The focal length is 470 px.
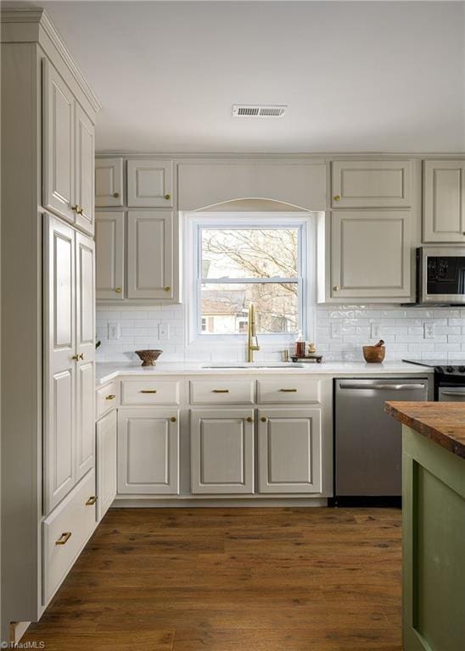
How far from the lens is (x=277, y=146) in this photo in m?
3.29

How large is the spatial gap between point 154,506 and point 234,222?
222cm

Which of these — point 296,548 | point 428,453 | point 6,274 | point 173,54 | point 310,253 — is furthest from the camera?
point 310,253

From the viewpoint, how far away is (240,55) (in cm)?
219

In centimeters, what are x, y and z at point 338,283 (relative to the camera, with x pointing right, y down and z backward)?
(78, -31, -345)

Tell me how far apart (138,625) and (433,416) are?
57.5 inches

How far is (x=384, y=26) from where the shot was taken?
6.51 ft

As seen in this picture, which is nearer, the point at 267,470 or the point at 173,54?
the point at 173,54

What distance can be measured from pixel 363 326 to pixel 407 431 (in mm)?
2122

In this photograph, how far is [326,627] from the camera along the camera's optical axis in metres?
1.92

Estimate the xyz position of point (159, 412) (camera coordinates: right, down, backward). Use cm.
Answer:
(-49, 58, -315)

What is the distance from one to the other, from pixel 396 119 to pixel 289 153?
2.63 ft

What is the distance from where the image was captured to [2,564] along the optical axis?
179 centimetres

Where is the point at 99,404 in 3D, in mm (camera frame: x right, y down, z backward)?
(-766, 457, -2709)

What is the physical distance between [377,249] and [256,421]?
5.02ft

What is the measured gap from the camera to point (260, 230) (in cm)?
383

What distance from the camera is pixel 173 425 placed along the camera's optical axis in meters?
3.14

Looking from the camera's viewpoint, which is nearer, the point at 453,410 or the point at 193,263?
the point at 453,410

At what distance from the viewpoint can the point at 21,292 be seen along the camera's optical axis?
5.93 feet

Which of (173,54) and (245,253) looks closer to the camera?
(173,54)

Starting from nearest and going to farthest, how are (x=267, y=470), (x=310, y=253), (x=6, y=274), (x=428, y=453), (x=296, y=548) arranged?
(x=428, y=453)
(x=6, y=274)
(x=296, y=548)
(x=267, y=470)
(x=310, y=253)

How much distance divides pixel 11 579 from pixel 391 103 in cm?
297

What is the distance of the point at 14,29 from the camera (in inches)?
72.6
